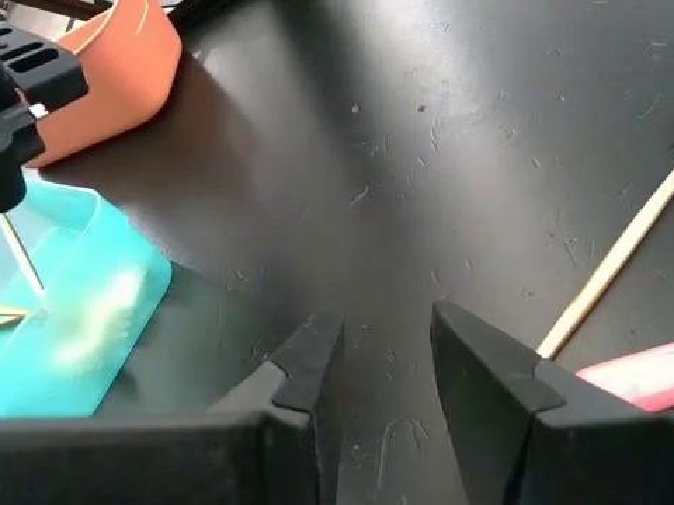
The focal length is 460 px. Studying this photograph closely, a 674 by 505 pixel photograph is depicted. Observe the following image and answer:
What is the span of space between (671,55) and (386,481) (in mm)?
235

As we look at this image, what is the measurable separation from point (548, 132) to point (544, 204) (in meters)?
0.04

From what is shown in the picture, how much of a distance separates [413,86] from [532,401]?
0.25 m

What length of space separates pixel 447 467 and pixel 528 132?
0.16m

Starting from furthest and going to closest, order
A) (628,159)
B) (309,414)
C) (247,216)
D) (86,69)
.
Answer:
(86,69) > (247,216) > (628,159) > (309,414)

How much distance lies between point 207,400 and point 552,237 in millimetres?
180

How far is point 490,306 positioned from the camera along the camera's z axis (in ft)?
0.63

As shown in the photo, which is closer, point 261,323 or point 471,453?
point 471,453

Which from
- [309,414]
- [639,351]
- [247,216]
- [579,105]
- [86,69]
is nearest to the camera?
[309,414]

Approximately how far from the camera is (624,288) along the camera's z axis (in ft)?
0.57

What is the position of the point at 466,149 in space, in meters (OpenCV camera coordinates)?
(0.068, -0.054, 0.240)

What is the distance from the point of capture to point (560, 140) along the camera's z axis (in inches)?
8.59

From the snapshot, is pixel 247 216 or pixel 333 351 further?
pixel 247 216

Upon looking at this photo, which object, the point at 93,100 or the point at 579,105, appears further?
the point at 93,100

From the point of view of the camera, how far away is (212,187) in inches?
12.37

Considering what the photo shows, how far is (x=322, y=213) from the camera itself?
259 millimetres

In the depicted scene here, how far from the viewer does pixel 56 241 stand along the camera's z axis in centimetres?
35.4

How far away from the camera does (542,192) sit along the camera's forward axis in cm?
20.9

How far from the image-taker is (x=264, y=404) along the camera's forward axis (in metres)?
0.06

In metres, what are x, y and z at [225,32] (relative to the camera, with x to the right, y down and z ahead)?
(-0.105, -0.207, 0.428)

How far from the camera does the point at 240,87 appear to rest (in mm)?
365

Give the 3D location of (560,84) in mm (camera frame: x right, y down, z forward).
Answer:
(116, -87, 235)

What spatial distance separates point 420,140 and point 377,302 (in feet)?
0.32
